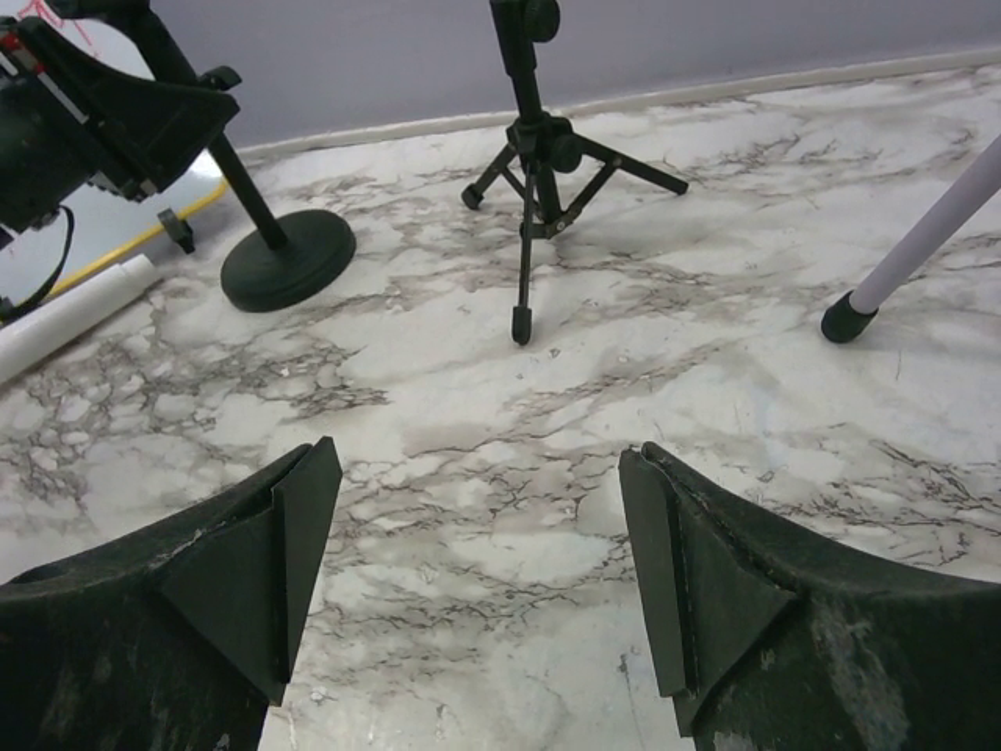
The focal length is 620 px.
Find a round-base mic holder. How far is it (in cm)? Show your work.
Position in the image: (266, 280)
Edges: (227, 295), (349, 227)
Span in the image = √((349 - 227)² + (295 - 227)²) = 140 px
Actual span ≈ 10.9 cm
Depth = focal length · actual span / span in the image = 620 · 10.9 / 140 = 48.3 cm
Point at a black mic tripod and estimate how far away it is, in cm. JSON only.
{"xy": [543, 140], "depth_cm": 36.4}
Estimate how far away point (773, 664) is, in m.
0.068
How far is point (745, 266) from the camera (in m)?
0.371
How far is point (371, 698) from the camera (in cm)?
25.9
